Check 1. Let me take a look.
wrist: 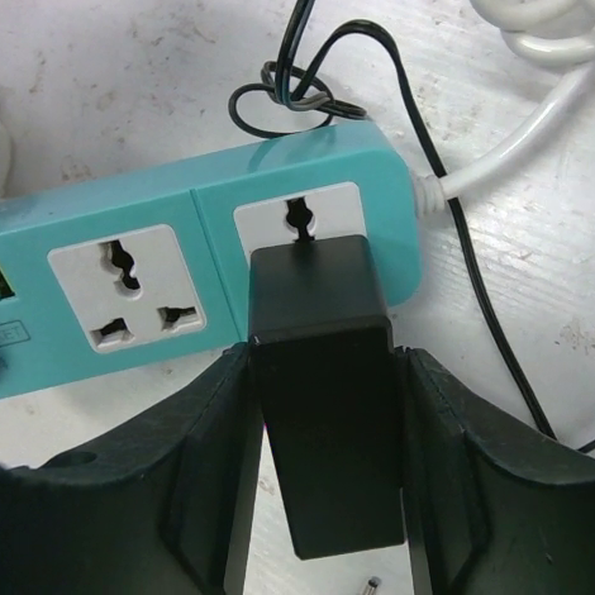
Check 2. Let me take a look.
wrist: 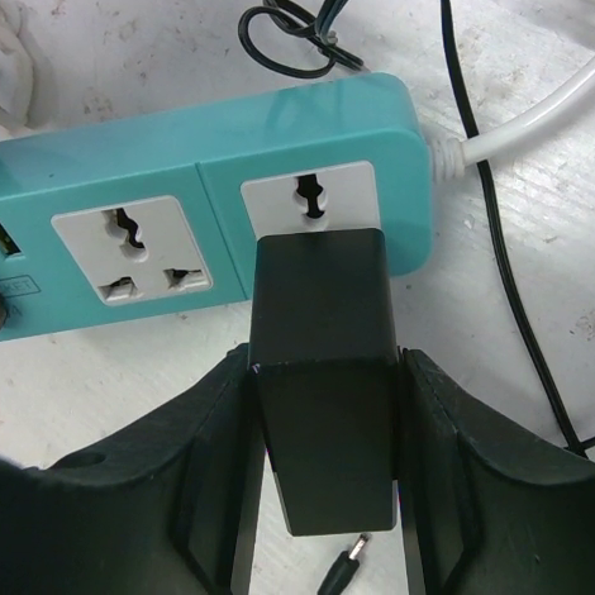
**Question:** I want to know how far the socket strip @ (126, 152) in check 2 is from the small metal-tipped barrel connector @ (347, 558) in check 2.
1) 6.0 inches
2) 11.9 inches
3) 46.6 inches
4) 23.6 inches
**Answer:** 1) 6.0 inches

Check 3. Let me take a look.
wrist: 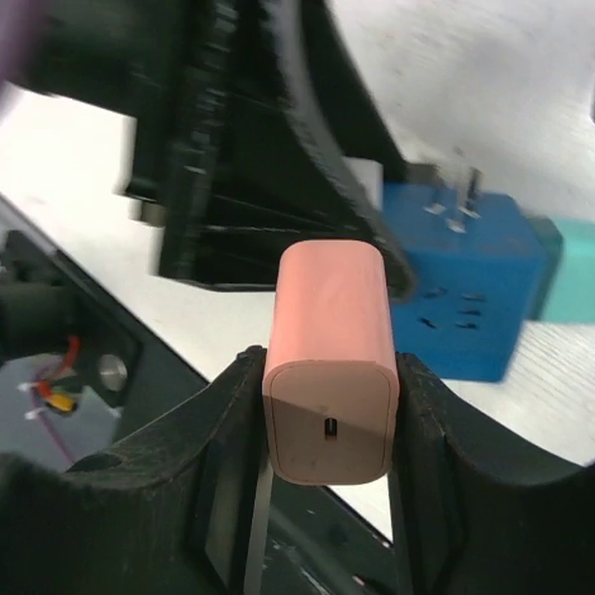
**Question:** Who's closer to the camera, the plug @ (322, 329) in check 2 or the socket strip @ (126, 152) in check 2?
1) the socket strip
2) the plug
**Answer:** 2) the plug

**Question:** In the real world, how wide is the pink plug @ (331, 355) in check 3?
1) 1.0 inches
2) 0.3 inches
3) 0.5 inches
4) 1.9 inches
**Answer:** 1) 1.0 inches

